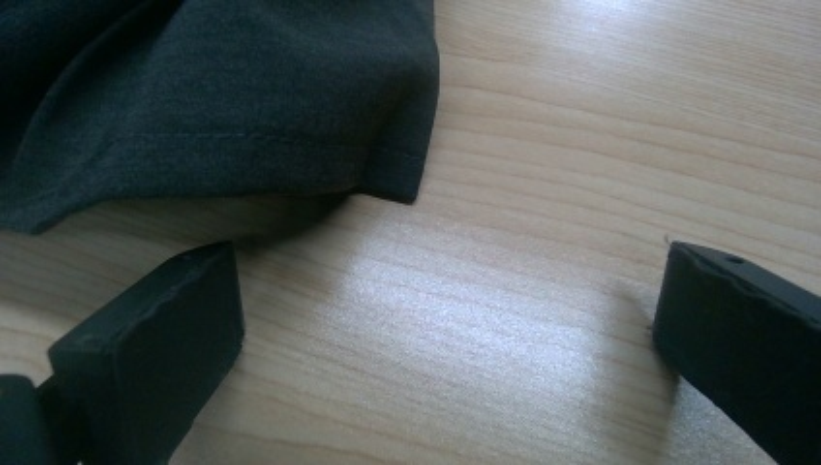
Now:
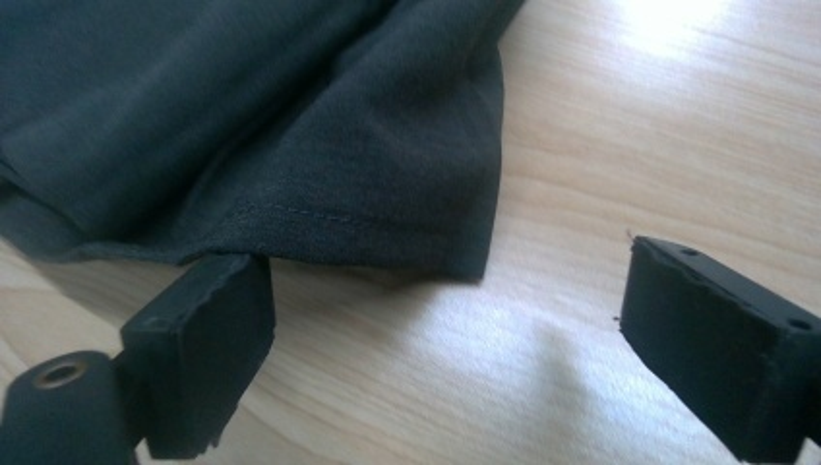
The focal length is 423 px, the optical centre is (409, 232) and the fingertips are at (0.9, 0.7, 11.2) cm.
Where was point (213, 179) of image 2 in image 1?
[66, 96]
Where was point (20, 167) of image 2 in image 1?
out of view
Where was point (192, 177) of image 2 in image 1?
[37, 94]
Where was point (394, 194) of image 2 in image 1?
[302, 97]
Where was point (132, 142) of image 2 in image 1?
out of view
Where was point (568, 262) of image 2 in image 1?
[515, 174]
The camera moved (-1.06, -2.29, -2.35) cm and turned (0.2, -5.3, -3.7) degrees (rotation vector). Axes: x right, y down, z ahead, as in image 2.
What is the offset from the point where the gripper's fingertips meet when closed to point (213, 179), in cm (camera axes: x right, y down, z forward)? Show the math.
In image 1: (66, 96)
Lens distortion: small
With the camera's turn undone = (66, 96) rotated by (-0.2, 5.3, 3.7) degrees = (135, 87)
Shift in y = 87 − 179 = -92 px
Pixels from centre = 87 − 232 = -145 px
Depth = (focal length × move down − pixels from centre × move ahead) ÷ shift = (423 × (-2.29) − (-145) × (-2.35)) ÷ (-92) = (-968.67 − 340.75) ÷ (-92) = -1309.42 ÷ (-92) = 14.2 cm
Right of the camera = (x − centre x) × depth ÷ focal length = (213 − 409) × 14.2 ÷ 423 = -6.6 cm
Down from the camera = (y − centre y) × depth ÷ focal length = (179 − 232) × 14.2 ÷ 423 = -1.8 cm
From the fingertips = (right, down, depth) − fingertips = (-6.6, -1.8, 14.2) − (0.9, 0.7, 11.2) = (-7.5, -2.5, 3.0) cm
Between the fingers? no
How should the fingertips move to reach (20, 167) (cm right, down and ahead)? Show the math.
In image 1: out of view, so can't triangulate
Depth by eye ≈ 12.6 cm
Right of the camera = (x − centre x) × depth ÷ focal length = (20 − 409) × 12.6 ÷ 423 = -11.6 cm
Down from the camera = (y − centre y) × depth ÷ focal length = (167 − 232) × 12.6 ÷ 423 = -1.9 cm
From the fingertips = (right, down, depth) − fingertips = (-11.6, -1.9, 12.6) − (0.9, 0.7, 11.2) = (-12.5, -2.6, 1.4) cm
Between the fingers? no
